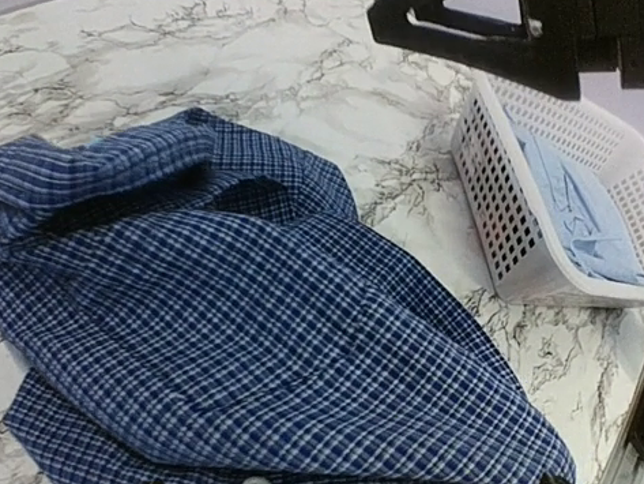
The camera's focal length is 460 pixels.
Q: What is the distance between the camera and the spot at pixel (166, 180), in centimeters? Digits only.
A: 24.5
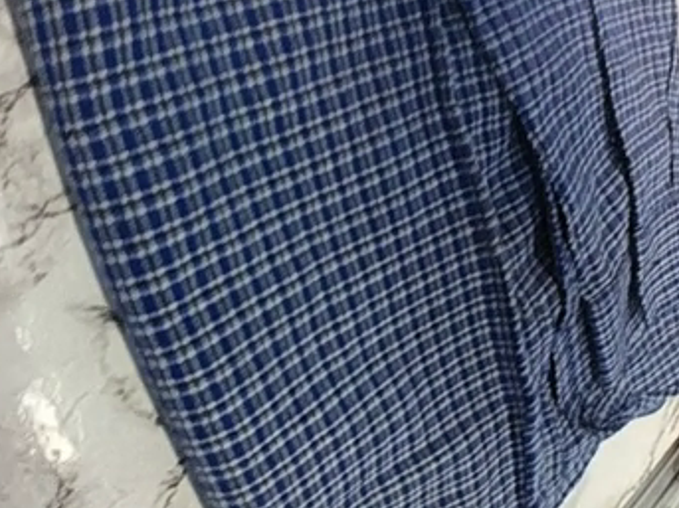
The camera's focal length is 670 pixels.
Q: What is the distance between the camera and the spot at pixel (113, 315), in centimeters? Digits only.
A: 15.5
